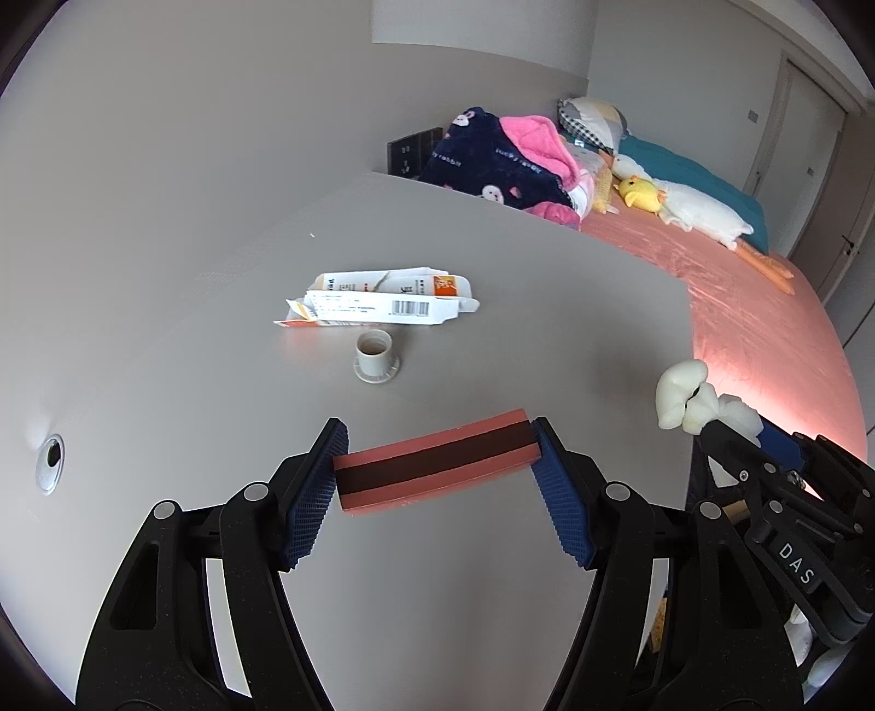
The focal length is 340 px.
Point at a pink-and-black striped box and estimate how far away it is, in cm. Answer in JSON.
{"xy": [437, 465], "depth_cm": 9.8}
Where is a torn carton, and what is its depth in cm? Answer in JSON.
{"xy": [378, 304], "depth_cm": 22.4}
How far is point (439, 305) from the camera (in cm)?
22.8
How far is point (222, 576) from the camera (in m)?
0.134
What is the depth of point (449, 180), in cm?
54.3
